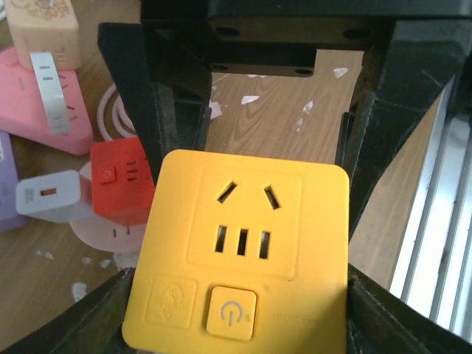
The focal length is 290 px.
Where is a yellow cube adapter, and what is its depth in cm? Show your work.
Location: (241, 271)
Edges: (141, 251), (346, 255)
Apparent size = √((346 − 141)² + (255 − 251)²) = 205 px
Physical size ≈ 5.9 cm
Depth = focal length × physical size ÷ apparent size = 290 × 5.9 ÷ 205 = 8.3 cm
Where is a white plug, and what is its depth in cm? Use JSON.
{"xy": [57, 198], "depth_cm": 22.3}
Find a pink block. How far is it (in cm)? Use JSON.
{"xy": [23, 118], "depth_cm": 27.5}
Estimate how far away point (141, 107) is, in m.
0.101
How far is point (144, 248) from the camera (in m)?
0.086
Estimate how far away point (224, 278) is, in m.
0.080
